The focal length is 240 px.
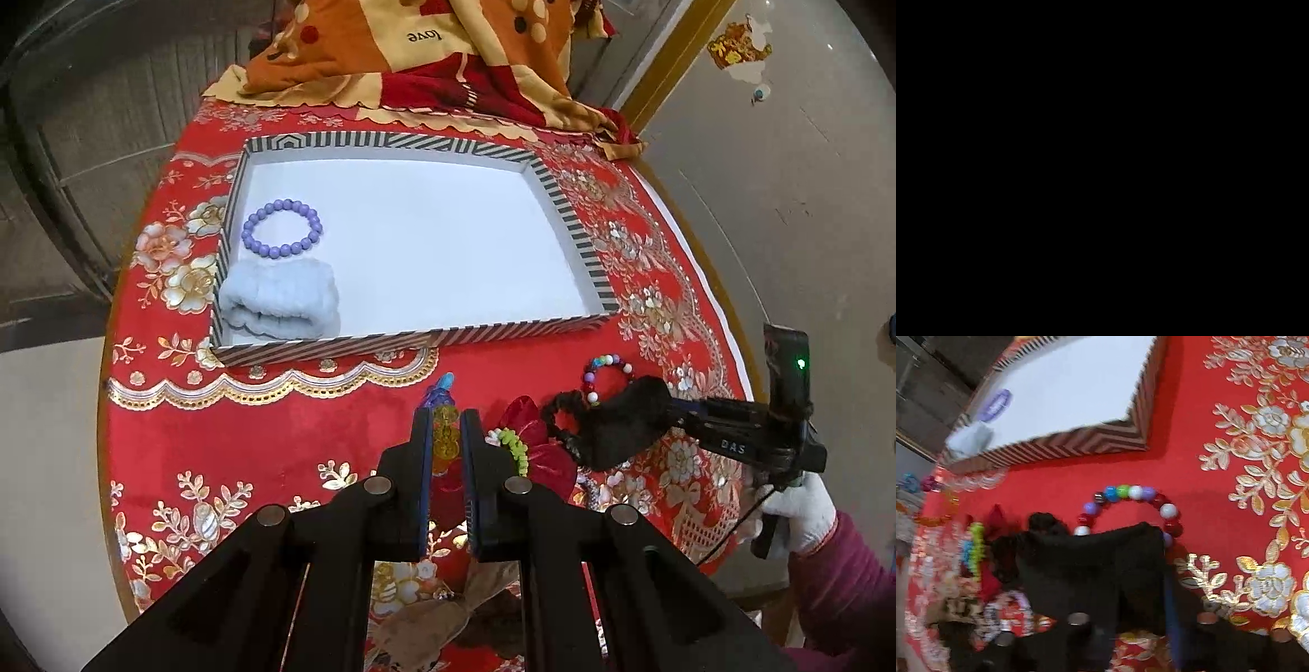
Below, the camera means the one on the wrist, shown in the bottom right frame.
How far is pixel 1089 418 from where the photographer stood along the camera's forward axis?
8.51 inches

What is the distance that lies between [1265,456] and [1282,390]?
0.223 feet

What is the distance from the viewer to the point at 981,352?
859 millimetres

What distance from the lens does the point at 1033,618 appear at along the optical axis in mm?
168

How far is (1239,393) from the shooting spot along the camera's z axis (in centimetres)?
15.2

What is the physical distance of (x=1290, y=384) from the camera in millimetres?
131

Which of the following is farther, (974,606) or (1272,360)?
(974,606)

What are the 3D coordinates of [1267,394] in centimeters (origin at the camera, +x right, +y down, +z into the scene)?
(12.2, -8.6, 13.9)

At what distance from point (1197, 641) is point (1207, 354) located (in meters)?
0.233

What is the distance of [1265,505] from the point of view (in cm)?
11.7

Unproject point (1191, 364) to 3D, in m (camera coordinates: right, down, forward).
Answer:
(0.078, -0.131, 0.187)

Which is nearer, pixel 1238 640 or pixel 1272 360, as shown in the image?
pixel 1238 640

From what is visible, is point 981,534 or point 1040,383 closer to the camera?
point 981,534

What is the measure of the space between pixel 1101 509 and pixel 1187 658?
124 mm

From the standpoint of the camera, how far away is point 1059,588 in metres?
0.129

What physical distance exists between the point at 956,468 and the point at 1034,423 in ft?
0.472

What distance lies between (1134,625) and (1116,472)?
0.360 ft

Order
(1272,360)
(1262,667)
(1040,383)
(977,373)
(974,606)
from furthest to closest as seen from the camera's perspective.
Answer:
(977,373), (1040,383), (974,606), (1272,360), (1262,667)

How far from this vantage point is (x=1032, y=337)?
0.466 meters

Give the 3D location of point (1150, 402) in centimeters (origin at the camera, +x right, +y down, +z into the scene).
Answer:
(3.5, -7.8, 17.2)

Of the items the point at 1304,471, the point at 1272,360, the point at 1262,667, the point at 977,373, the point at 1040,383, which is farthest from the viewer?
the point at 977,373

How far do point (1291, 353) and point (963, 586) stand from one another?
16.27 inches

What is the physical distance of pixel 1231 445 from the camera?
141 millimetres
